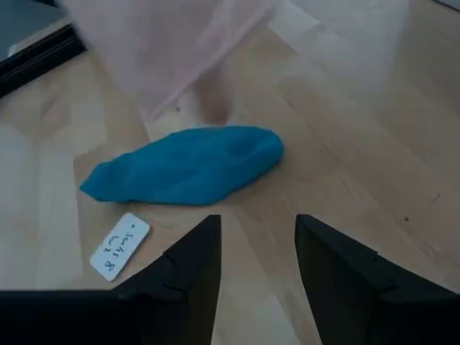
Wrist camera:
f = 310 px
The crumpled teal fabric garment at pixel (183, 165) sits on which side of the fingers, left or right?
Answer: Left.
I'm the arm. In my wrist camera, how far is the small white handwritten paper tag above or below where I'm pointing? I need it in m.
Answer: Down: 0.092 m.
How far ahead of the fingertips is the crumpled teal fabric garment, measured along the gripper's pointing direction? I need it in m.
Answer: Roughly 0.153 m.
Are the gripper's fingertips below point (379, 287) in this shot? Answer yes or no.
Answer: No.
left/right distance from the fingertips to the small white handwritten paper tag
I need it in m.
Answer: Left: 0.101 m.
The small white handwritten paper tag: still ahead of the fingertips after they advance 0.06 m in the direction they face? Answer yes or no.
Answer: Yes.
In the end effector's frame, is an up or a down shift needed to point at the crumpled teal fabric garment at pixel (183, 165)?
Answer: Down.
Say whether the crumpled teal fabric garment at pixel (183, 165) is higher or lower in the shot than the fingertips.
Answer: Higher.
